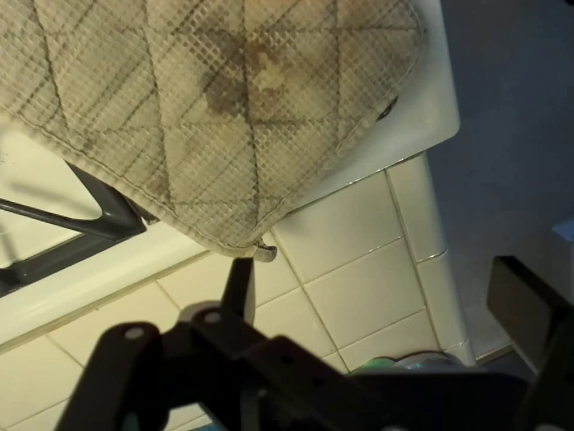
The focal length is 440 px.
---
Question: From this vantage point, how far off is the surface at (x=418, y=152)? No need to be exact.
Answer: Around 38 centimeters.

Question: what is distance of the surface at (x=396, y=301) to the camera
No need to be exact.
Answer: Around 47 centimeters.

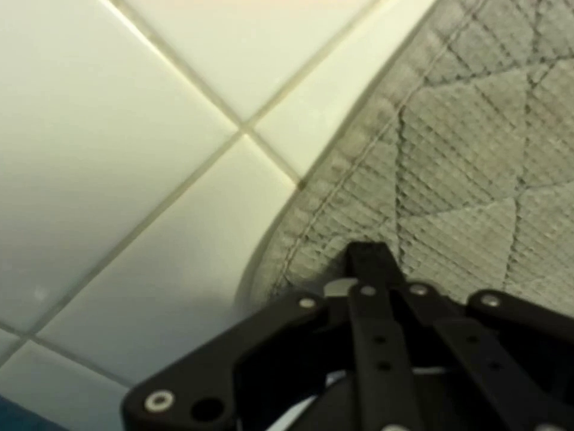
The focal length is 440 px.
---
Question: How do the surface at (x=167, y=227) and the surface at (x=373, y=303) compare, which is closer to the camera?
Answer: The surface at (x=373, y=303).

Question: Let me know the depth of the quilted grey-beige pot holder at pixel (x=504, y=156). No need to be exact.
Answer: Around 16 centimeters.

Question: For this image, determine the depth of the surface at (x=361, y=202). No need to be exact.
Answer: Around 16 centimeters.

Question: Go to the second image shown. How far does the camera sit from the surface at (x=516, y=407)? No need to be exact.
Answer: Around 7 centimeters.

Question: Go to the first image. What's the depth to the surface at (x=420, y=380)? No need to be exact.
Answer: Around 9 centimeters.

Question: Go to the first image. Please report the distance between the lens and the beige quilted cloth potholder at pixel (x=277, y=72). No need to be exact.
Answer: Around 24 centimeters.

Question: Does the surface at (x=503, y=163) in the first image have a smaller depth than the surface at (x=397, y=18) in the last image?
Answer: No.

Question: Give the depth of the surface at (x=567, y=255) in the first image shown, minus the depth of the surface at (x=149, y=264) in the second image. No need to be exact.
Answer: 156 centimeters.

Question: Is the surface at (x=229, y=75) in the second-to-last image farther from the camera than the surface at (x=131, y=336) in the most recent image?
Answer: Yes.

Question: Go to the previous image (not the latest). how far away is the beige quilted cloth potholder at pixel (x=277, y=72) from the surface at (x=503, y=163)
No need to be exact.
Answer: Around 153 centimeters.

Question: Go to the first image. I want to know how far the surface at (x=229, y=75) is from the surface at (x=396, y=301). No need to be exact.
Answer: Around 32 centimeters.

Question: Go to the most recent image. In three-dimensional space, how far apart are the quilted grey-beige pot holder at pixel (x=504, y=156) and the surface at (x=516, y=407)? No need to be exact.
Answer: Around 11 centimeters.

